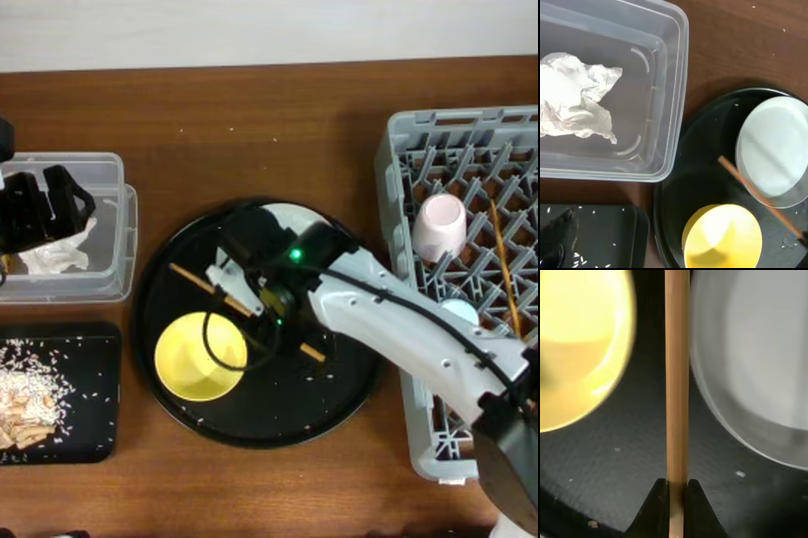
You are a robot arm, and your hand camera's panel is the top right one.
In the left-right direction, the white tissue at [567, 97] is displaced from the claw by 0.147 m to the left.
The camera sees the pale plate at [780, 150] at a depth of 0.424 m.
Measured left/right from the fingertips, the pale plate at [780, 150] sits 0.143 m to the right.
